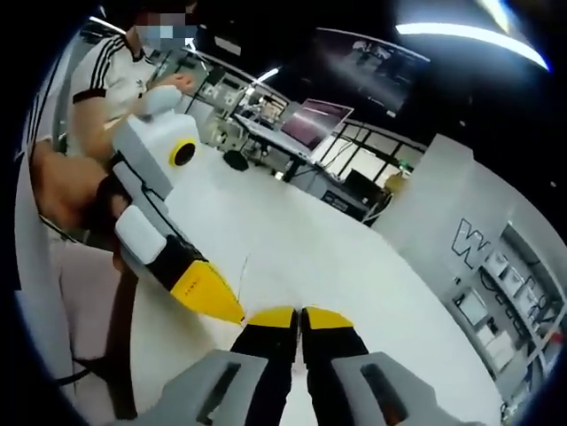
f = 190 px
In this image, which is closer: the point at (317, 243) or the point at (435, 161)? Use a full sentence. Comparing the point at (317, 243) and the point at (435, 161), the smaller distance from the camera belongs to the point at (317, 243).
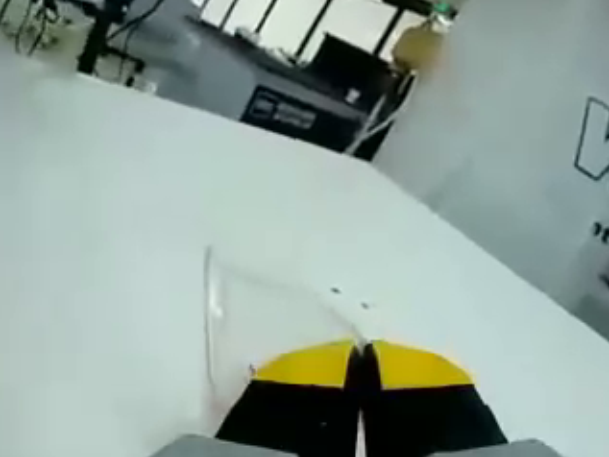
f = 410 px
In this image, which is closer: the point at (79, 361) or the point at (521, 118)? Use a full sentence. Comparing the point at (79, 361) and the point at (521, 118), the smaller distance from the camera belongs to the point at (79, 361).
